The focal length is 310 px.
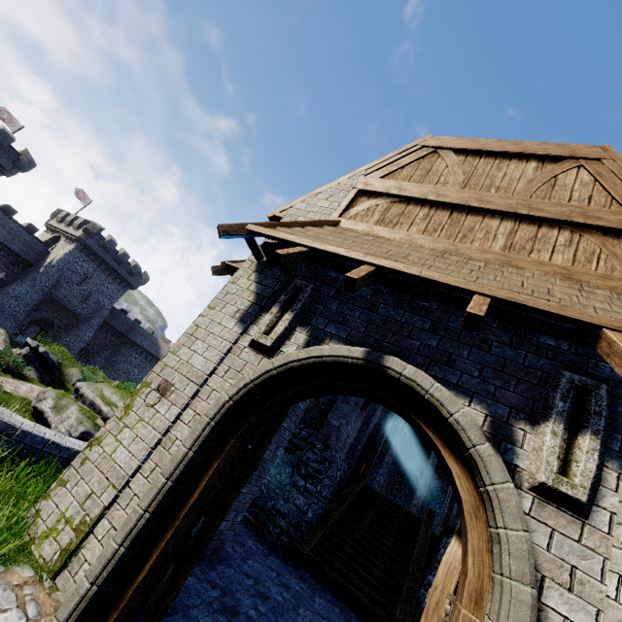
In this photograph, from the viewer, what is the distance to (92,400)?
12.1m

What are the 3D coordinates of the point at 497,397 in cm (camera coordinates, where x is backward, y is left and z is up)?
(-344, -206, -95)

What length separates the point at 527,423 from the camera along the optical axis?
10.6 feet

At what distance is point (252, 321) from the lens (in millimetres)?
4844

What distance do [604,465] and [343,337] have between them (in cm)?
289

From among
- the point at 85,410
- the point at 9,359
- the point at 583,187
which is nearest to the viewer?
the point at 583,187

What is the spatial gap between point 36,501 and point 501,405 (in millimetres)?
6143

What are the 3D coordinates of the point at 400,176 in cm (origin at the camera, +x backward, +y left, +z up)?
(-616, -178, 266)

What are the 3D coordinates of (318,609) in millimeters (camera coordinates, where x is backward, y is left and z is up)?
(-7289, -171, -7004)

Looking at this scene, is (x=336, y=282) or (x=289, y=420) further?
(x=289, y=420)

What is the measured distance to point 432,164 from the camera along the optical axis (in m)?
6.15

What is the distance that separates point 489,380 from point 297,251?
9.25 ft

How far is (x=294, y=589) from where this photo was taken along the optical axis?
7539 mm

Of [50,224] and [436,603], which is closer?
[436,603]

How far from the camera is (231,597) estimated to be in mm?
5410

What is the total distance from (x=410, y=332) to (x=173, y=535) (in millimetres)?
3693

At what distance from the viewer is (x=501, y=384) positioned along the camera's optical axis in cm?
350

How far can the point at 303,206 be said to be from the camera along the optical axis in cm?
617

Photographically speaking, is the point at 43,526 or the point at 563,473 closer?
the point at 563,473

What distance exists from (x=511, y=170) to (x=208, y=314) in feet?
19.2

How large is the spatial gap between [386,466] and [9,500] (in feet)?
83.7

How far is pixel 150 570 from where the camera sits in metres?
3.36

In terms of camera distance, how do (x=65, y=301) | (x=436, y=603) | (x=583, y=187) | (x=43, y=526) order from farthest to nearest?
(x=65, y=301), (x=583, y=187), (x=43, y=526), (x=436, y=603)
